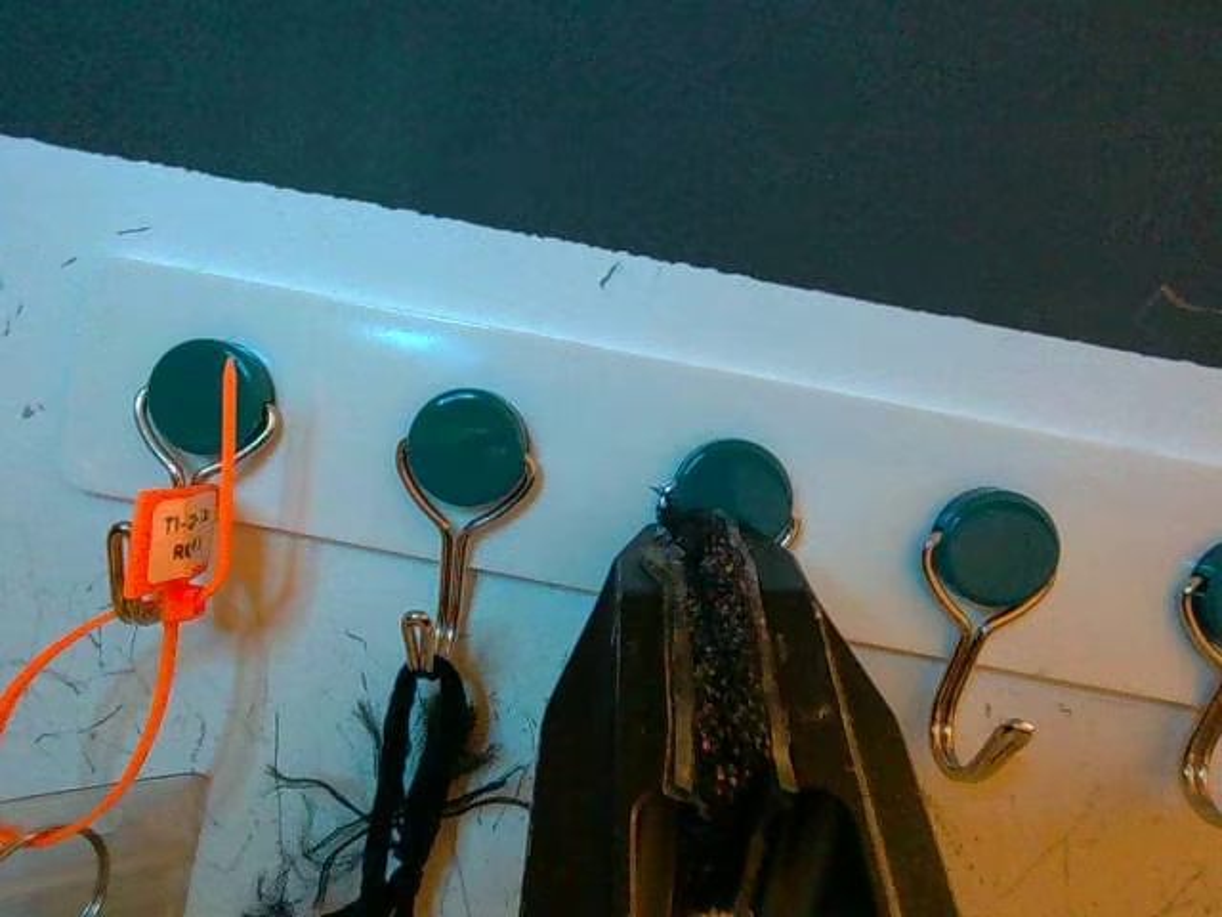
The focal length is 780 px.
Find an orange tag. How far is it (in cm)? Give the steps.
Location: (176, 520)
Opposite edges: (165, 585), (179, 488)
Size in the image = sqrt((179 - 165)^2 + (585 - 488)^2) = 98 px
Actual size: about 1.3 cm
Depth = focal length * actual size / size in the image = 780 * 1.3 / 98 = 10.3 cm
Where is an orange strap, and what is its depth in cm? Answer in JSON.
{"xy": [184, 600], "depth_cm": 10.4}
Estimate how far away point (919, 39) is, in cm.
12.2
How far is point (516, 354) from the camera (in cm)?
11.9
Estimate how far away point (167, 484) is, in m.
0.12
